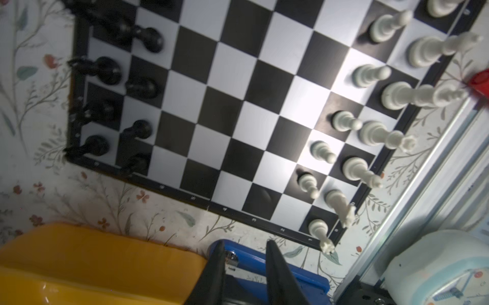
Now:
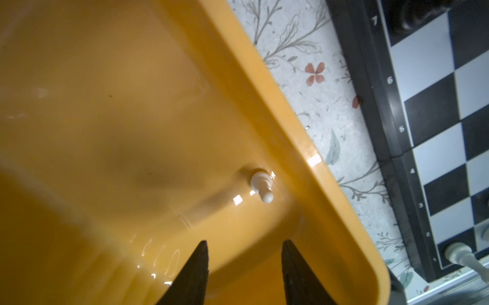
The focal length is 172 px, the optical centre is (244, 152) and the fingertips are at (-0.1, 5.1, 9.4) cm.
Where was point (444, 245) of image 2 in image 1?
[305, 227]
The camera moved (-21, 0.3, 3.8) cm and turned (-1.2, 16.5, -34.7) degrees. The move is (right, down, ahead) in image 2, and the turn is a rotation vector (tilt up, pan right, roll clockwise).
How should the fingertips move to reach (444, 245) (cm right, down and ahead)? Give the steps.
In image 1: (305, 227)
Lens distortion: small
Corrected for the turn = (305, 227) rotated by (1.2, -16.5, 34.7) degrees = (206, 228)
Disparity in x = 206 - 444 = -238 px
Pixels from centre = 206 - 244 = -38 px
Depth = (focal length × move right - pixels from centre × move ahead) / disparity = (172 × (-21) - (-38) × 3.8) / (-238) = (-3612 - (-144.4)) / (-238) = -3467.6 / (-238) = 14.6 cm
Right of the camera ≈ 17.0 cm
Down from the camera ≈ 7.4 cm
From the fingertips = (right, down, depth) - fingertips = (17.0, 7.4, 14.6) - (-0.1, 5.1, 9.4) = (17.1, 2.3, 5.2) cm
Between the fingers? no
